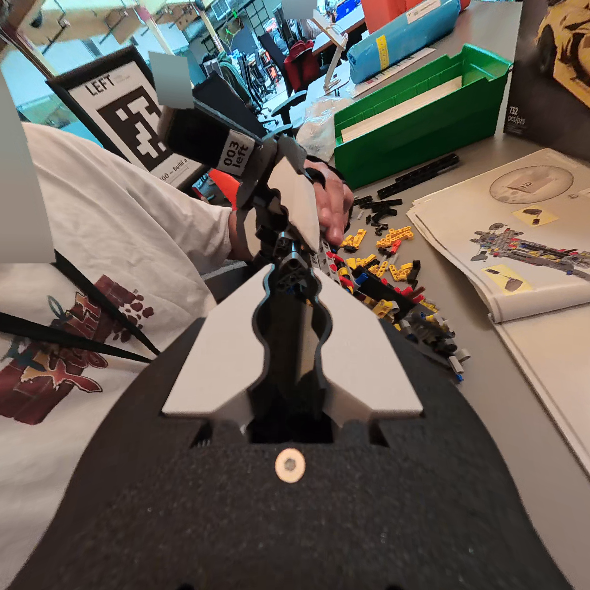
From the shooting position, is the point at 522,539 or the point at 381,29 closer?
the point at 522,539

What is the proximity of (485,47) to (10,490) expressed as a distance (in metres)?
1.22

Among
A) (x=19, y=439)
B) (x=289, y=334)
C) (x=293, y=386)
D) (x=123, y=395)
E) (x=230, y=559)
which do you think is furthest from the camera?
(x=289, y=334)

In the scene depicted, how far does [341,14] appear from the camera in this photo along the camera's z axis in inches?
127.42

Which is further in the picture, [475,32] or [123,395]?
[475,32]

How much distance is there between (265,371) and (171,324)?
0.31m

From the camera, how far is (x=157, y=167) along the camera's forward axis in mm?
675

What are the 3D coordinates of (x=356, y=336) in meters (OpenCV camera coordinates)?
(0.022, 0.014, 0.087)

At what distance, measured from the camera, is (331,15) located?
3.10 metres

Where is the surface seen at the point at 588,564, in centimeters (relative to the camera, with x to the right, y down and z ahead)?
(18.2, 16.7, 15.4)

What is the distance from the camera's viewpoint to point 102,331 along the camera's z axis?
271mm

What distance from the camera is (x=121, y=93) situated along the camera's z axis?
0.60 m

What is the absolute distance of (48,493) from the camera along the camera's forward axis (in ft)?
0.68

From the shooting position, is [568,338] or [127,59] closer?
[568,338]

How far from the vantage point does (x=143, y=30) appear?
4.75 meters

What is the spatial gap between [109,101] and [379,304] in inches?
30.80

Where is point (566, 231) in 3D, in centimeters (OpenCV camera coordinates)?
(30.3, -7.1, 27.7)

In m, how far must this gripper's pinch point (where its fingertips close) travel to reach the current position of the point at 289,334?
0.22

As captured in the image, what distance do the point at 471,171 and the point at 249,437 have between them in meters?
0.53

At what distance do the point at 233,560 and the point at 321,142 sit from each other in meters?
0.75

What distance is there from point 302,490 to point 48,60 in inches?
266.80

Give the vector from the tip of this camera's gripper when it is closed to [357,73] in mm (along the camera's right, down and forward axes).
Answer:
(248, -863, 830)

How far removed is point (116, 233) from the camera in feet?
1.02

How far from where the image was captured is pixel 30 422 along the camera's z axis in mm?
211

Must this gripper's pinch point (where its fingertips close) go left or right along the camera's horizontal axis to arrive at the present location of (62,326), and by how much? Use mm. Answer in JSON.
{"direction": "left", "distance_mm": 230}

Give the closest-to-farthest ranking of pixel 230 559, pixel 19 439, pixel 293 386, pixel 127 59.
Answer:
pixel 230 559, pixel 19 439, pixel 293 386, pixel 127 59

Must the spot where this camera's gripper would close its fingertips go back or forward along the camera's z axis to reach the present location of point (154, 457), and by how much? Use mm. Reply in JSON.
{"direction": "back", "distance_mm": 98}
